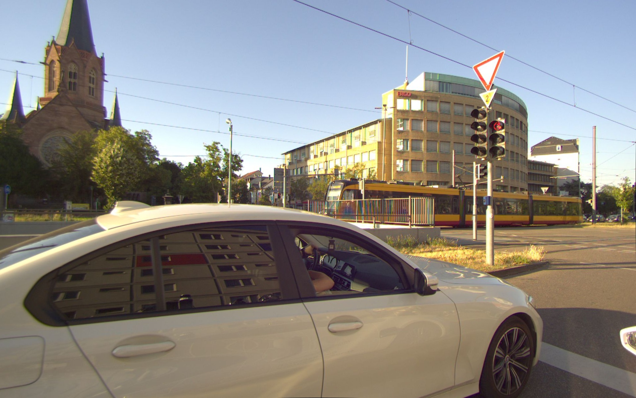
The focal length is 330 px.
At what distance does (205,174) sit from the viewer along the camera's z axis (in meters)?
52.6

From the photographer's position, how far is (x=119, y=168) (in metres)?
27.9

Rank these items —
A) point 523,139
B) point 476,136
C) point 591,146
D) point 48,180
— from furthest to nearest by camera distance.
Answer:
point 523,139 → point 48,180 → point 591,146 → point 476,136

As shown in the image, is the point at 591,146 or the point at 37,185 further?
the point at 37,185

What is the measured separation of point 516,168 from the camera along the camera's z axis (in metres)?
70.9

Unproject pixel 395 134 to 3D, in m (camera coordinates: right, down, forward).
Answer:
(13.37, -11.36, 57.89)

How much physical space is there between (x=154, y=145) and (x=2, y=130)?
23949 millimetres

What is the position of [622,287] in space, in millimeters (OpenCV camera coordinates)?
(5529, 1499, 5961)

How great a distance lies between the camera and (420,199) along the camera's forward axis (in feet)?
41.6

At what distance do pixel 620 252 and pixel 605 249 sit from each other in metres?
0.50

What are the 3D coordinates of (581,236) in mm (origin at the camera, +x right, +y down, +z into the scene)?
(13210, 1690, 16513)

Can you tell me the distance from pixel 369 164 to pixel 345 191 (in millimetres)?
48426

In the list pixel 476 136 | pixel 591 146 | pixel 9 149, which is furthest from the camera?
pixel 9 149

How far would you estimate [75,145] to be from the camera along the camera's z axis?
55344 mm

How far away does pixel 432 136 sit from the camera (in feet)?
193

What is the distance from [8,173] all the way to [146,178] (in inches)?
715

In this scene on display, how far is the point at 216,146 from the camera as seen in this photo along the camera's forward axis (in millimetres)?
54822

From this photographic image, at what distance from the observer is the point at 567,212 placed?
38393 millimetres

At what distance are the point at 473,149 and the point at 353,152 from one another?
6816 cm

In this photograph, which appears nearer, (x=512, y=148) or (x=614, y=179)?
(x=614, y=179)

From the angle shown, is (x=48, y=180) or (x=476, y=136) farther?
(x=48, y=180)

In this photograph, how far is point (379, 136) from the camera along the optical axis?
68.5m

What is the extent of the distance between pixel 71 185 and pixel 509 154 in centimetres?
8331
